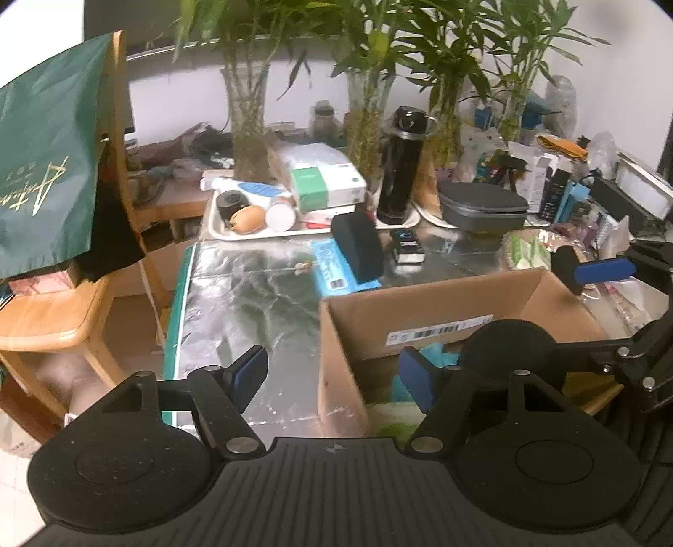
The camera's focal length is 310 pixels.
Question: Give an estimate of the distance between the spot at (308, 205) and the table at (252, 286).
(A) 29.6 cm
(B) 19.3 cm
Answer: (B)

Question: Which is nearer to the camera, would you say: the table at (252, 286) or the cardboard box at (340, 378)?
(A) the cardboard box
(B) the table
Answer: (A)

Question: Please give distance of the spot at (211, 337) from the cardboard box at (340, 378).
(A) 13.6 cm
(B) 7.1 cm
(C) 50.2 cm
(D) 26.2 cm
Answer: (D)

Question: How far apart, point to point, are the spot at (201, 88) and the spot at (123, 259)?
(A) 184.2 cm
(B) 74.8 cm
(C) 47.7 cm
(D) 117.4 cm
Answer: (B)

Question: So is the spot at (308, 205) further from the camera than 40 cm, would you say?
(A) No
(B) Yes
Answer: (B)

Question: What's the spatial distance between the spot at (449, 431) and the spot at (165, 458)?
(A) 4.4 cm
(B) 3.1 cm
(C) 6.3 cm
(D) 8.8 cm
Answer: (C)

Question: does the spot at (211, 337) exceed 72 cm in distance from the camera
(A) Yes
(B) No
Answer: (B)

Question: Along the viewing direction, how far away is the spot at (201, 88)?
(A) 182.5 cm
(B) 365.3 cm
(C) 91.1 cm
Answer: (C)

